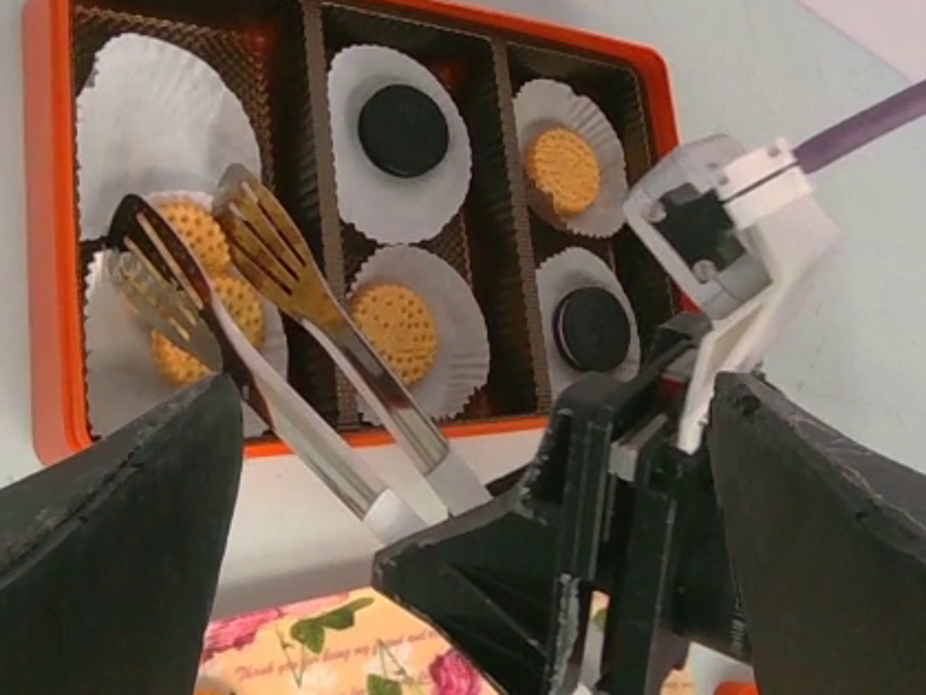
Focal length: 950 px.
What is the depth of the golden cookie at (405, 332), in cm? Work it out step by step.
Physical span: about 4.5 cm
Edges: (370, 288), (430, 364)
Apparent span = sqrt((430 - 370)^2 + (364 - 288)^2) = 97 px
Depth = focal length * physical span / apparent span = 950 * 4.5 / 97 = 44.1 cm
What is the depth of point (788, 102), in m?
0.689
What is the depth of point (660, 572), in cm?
23.8
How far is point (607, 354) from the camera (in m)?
0.509
